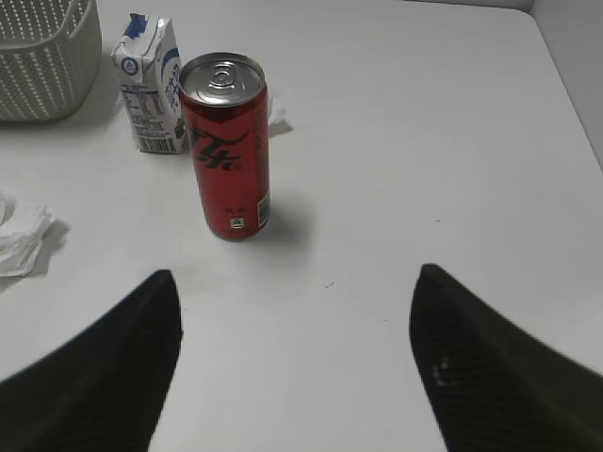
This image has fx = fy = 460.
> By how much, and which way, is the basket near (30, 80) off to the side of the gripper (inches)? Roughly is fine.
For the basket near (30, 80): 9 in left.
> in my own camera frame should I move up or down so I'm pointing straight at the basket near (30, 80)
I'd say up.
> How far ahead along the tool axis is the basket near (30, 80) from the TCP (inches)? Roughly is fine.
The basket near (30, 80) is 12 in ahead.
